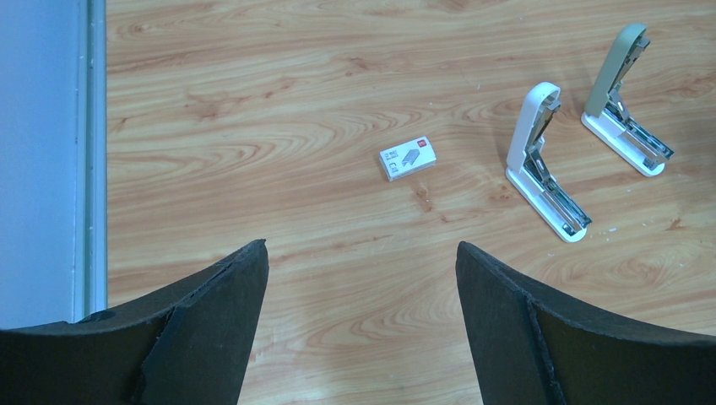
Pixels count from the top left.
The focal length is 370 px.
What distance separates the surface at x=79, y=35 from the camera in centimetres? Answer: 43.6
What distance separates the surface at x=570, y=314 from the camera in centimetres? Answer: 7.8
What distance separates the surface at x=125, y=175 from the camera in centimetres? Answer: 37.9
What distance separates the surface at x=481, y=167 from the camera in centimetres? Answer: 40.6
What distance separates the surface at x=468, y=352 from the camera in centimetres? Answer: 34.9
What distance separates the surface at x=379, y=58 from the camera in centimetres? Answer: 44.0
The surface at x=379, y=58 from the surface at x=468, y=352, distance in centimetres? Answer: 34.1
